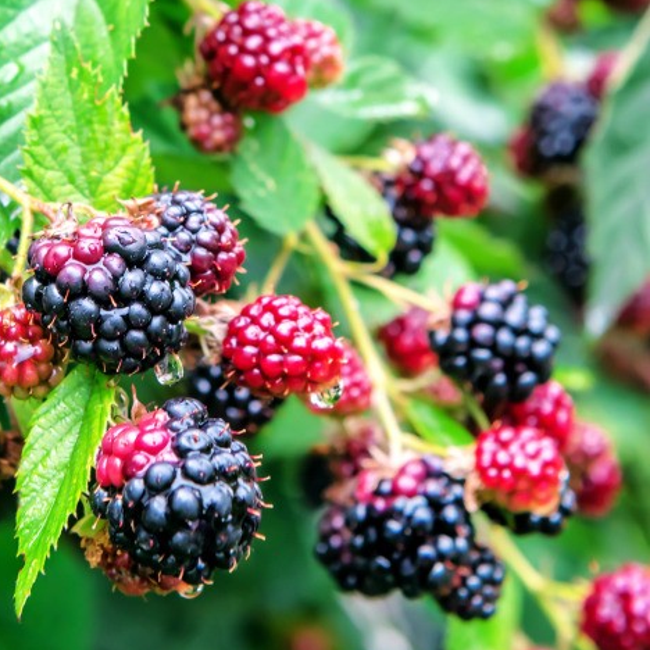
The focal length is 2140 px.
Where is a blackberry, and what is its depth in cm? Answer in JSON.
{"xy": [178, 492], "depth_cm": 26.4}
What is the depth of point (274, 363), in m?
0.290
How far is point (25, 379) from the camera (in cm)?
27.8
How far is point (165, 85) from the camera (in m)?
0.350
